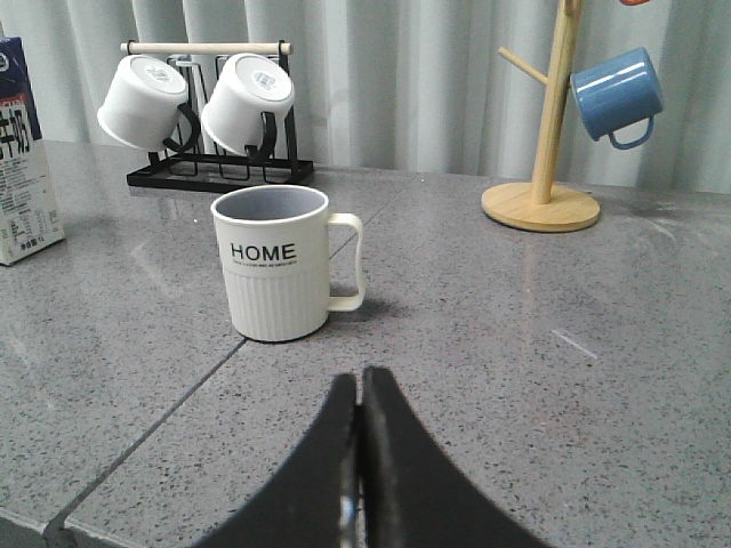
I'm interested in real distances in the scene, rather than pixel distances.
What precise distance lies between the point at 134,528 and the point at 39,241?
1.282 ft

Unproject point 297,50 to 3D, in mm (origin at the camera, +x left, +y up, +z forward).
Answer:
(91, 297, 800)

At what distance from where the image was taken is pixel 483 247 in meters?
0.556

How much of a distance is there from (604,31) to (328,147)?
1.285ft

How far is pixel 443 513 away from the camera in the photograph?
0.066 metres

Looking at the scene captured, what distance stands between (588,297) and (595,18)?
0.397 metres

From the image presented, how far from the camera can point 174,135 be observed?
791 millimetres

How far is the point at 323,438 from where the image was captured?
0.277ft

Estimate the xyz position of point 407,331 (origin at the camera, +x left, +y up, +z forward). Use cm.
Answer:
(-3.4, -5.3, 42.0)

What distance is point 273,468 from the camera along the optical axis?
0.987ft

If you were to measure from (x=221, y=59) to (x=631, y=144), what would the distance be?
0.522 meters

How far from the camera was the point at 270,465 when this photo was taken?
304mm

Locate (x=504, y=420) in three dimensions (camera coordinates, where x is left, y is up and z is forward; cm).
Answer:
(-8.3, -9.4, 33.1)

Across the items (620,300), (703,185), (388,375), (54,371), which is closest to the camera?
(388,375)

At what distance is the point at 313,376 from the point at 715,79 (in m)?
0.612

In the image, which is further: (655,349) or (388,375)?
(655,349)

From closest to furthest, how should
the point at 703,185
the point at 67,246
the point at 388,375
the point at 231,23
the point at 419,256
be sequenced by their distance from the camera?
the point at 388,375 → the point at 419,256 → the point at 67,246 → the point at 703,185 → the point at 231,23

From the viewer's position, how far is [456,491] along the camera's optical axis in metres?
0.072

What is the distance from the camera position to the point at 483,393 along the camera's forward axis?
0.353m

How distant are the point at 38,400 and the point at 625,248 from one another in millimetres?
504

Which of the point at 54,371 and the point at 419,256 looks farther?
the point at 419,256

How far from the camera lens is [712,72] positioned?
669 millimetres

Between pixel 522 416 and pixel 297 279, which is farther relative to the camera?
pixel 297 279
